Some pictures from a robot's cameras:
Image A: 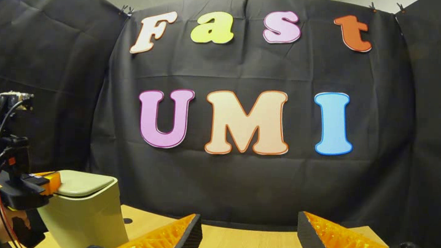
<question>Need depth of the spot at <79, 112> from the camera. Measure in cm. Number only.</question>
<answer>109.5</answer>
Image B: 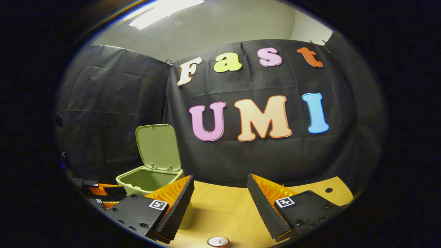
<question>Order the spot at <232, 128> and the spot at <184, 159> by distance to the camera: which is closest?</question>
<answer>spot at <232, 128></answer>
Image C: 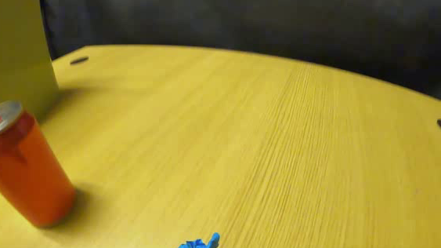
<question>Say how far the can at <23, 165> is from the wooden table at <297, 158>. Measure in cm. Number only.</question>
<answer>25.8</answer>
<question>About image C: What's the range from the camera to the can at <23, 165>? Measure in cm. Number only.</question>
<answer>14.7</answer>
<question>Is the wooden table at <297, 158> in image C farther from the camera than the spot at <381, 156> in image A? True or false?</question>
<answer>false</answer>
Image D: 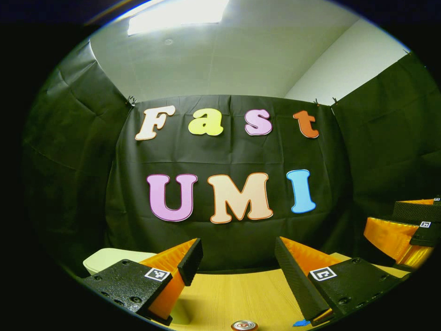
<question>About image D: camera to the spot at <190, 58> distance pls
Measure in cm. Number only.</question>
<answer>139.0</answer>
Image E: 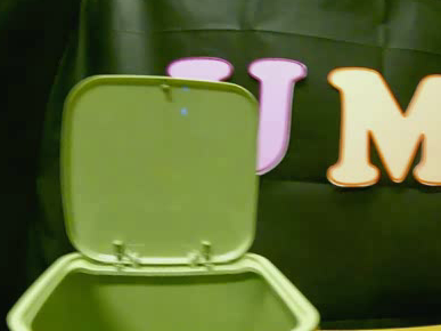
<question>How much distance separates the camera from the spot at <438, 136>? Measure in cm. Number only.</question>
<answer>68.5</answer>
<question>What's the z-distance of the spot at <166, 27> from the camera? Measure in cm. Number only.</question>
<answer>82.7</answer>
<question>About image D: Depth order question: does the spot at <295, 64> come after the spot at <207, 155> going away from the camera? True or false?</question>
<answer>true</answer>
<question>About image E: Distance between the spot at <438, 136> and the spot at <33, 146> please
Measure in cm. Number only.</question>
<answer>96.3</answer>
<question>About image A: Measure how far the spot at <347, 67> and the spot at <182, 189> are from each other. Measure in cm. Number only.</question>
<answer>105.7</answer>
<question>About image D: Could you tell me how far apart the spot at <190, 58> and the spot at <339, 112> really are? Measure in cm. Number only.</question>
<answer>180.9</answer>
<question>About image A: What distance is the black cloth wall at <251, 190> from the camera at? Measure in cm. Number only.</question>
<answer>85.2</answer>
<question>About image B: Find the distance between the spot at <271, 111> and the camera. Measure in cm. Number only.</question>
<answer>69.4</answer>
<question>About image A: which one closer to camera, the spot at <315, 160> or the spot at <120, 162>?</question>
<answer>spot at <315, 160></answer>
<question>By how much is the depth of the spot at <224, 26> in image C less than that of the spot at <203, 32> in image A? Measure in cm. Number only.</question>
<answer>32.9</answer>
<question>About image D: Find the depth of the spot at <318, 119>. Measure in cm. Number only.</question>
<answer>85.6</answer>
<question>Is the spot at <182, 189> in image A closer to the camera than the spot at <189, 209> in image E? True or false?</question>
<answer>false</answer>
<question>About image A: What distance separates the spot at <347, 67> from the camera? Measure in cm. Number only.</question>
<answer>80.2</answer>
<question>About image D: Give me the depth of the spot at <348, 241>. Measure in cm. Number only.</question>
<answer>54.0</answer>
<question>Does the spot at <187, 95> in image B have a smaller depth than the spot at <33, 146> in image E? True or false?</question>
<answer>false</answer>
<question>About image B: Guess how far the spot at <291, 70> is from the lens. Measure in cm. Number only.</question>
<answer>59.9</answer>
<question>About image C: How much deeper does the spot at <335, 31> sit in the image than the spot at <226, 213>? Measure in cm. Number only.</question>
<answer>43.9</answer>
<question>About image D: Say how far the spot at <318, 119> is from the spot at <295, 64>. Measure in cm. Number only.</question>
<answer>124.8</answer>
